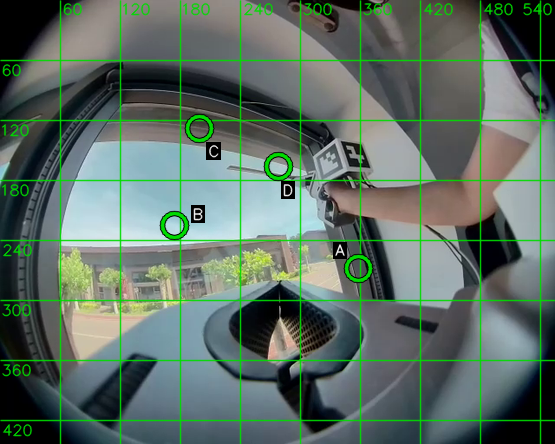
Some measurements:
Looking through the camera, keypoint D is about 21in away.
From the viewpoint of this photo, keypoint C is 14in away.
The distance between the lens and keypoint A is 16in.
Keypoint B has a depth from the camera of 11in.
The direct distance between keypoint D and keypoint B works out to 17in.
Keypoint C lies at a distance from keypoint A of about 29in.
